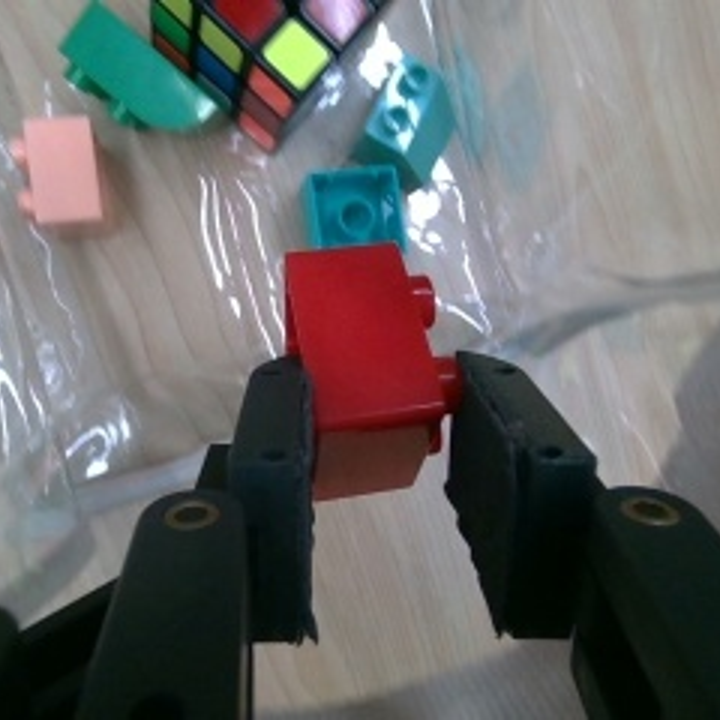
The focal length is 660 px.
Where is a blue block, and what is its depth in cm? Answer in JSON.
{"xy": [355, 202], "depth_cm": 22.6}
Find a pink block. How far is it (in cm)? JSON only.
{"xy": [52, 151], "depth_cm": 19.5}
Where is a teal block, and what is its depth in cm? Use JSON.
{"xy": [406, 133], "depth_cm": 22.1}
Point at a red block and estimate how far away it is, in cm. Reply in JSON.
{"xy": [358, 307], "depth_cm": 9.6}
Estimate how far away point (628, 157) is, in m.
0.274
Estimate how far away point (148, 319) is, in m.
0.233
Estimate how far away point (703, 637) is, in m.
0.050
